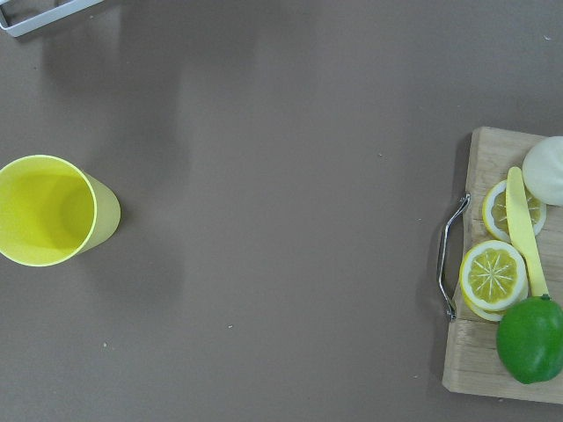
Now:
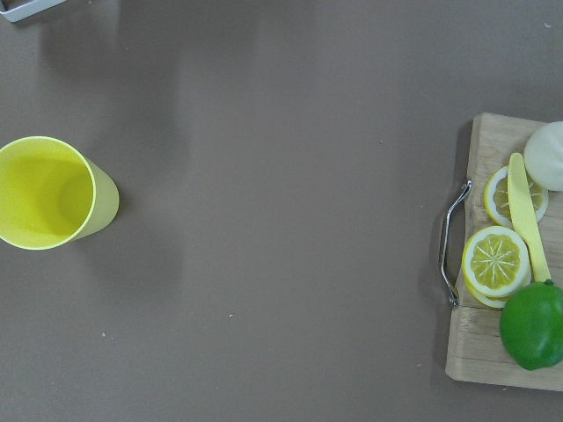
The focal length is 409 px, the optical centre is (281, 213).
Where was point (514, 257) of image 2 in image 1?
[511, 271]
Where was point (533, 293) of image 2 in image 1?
[530, 307]
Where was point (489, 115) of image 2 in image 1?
[488, 129]
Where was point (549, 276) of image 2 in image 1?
[546, 290]
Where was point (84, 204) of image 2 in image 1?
[86, 217]
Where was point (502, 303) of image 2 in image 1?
[499, 317]
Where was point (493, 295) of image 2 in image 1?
[490, 309]
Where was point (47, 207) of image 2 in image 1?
[49, 220]
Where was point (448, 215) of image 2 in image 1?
[446, 229]
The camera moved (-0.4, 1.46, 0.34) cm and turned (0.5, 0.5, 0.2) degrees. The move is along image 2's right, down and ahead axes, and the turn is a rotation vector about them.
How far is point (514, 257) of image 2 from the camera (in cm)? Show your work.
In image 1: (511, 271)
Lens distortion: small
Without the rotation = (511, 271) rotated by (-0.5, -0.5, -0.2) degrees = (507, 274)
Shift in y = 274 − 257 = 17 px
Pixels from centre = 274 − 213 = 61 px
Depth = (focal length × move down − pixels from centre × move ahead) / shift = (409 × 1.46 − 61 × 0.34) / 17 = (597.14 − 20.74) / 17 = 576.4 / 17 = 33.9 cm
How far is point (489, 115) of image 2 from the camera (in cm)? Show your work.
In image 1: (488, 129)
Lens distortion: small
Without the rotation = (488, 129) rotated by (-0.5, -0.5, -0.2) degrees = (483, 132)
Shift in y = 132 − 115 = 17 px
Pixels from centre = 132 − 213 = -81 px
Depth = (focal length × move down − pixels from centre × move ahead) / shift = (409 × 1.46 − (-81) × 0.34) / 17 = (597.14 − (-27.54)) / 17 = 624.68 / 17 = 36.7 cm
